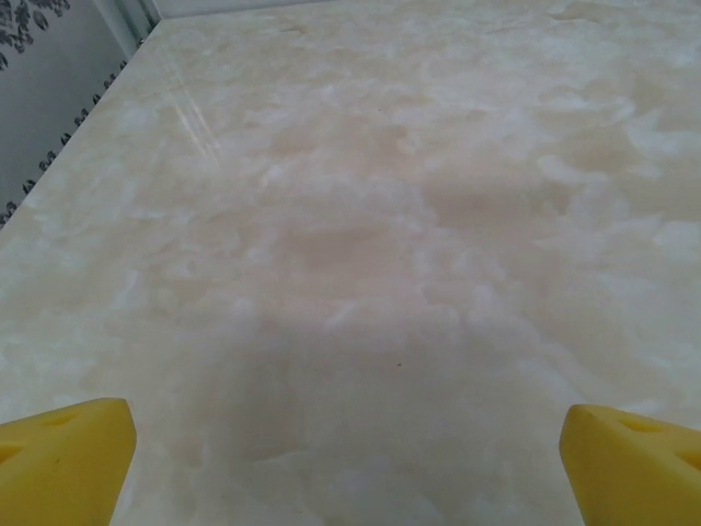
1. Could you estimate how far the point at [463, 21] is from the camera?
32 centimetres
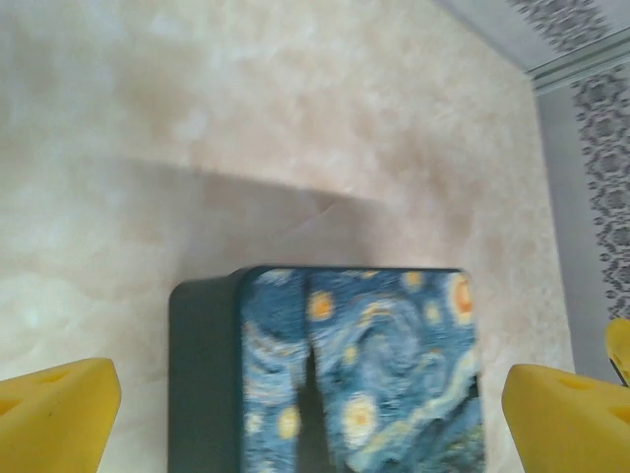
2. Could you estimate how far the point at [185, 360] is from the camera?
18 centimetres
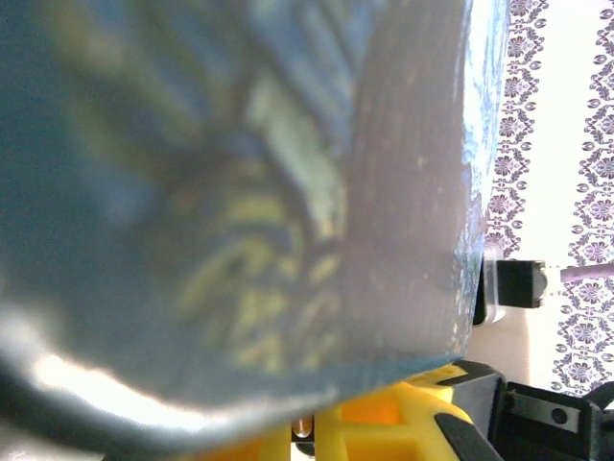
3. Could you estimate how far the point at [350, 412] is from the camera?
7 centimetres
